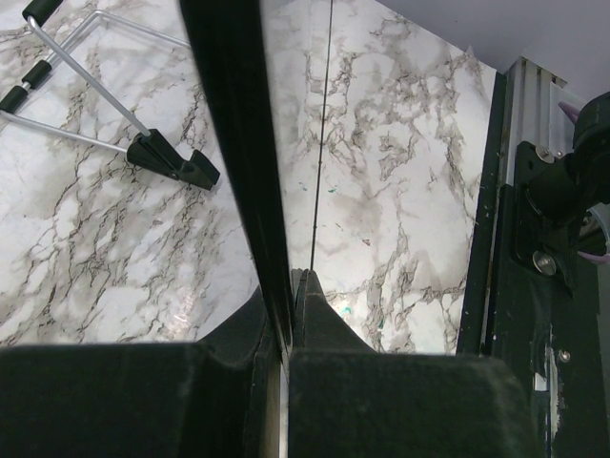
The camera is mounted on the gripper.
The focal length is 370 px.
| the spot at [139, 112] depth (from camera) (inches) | 13.4 |
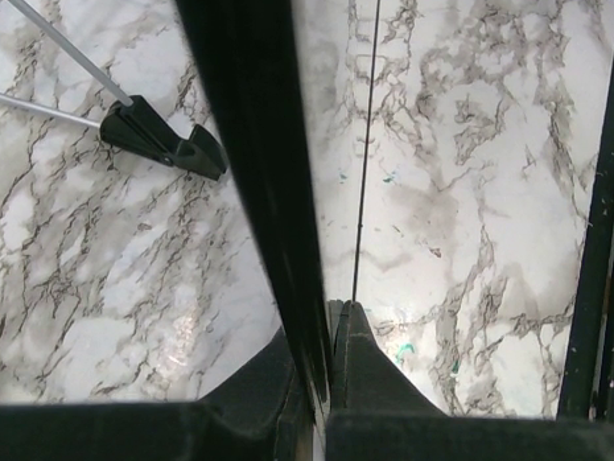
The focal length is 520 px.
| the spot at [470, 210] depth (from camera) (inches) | 14.4 |
